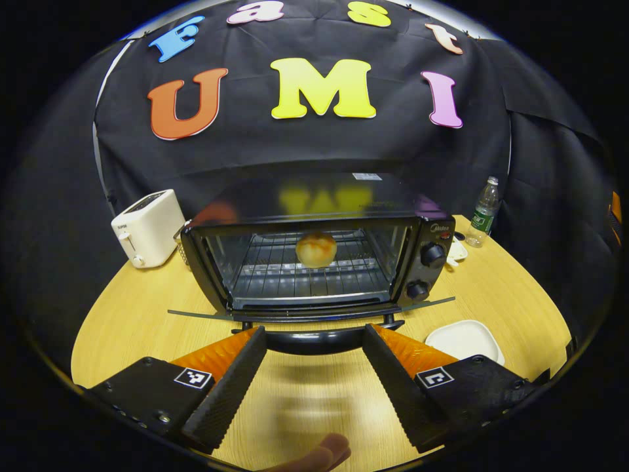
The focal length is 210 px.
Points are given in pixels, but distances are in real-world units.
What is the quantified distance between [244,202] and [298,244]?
11.9 cm

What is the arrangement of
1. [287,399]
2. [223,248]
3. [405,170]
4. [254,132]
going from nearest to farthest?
[287,399] < [223,248] < [254,132] < [405,170]

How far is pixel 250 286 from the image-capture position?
301 mm

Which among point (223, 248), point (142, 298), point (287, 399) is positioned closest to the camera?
point (287, 399)

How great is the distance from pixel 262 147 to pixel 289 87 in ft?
0.785

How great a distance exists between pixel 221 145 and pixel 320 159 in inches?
12.21

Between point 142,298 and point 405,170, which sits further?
point 405,170

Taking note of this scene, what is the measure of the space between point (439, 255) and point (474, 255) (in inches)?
12.37

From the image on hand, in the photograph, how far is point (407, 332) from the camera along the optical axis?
26.0cm

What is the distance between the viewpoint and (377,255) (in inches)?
13.46

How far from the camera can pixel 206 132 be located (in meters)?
0.506

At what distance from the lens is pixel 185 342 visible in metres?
0.243

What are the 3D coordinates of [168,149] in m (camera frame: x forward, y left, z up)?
(0.506, 0.475, 0.323)

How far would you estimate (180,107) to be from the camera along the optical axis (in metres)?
0.444

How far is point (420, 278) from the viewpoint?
25.2 cm

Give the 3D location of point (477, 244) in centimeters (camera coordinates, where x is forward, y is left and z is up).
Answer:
(42.9, -43.0, -2.3)

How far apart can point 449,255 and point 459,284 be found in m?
0.091

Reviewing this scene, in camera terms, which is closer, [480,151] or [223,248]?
[223,248]

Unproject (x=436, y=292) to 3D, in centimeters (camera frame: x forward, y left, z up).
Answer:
(32.7, -22.6, -11.6)

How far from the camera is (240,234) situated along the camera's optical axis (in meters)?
0.207

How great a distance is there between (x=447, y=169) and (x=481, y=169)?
176 millimetres

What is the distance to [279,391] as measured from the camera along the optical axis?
0.189 meters

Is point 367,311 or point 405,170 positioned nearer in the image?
point 367,311
